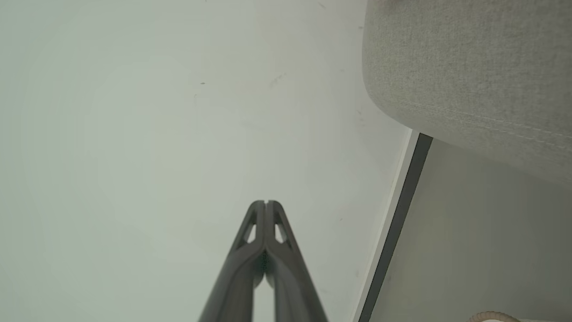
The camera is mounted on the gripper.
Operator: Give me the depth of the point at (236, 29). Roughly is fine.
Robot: Maybe 58 cm.
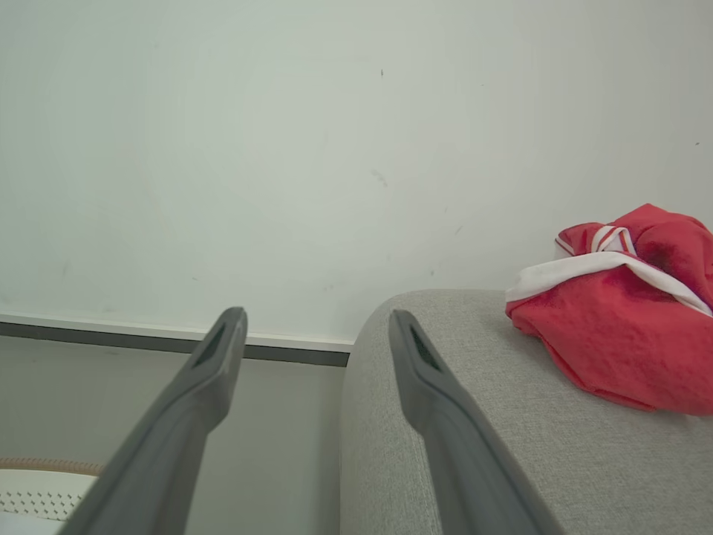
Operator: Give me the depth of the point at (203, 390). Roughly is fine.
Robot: Maybe 8 cm.
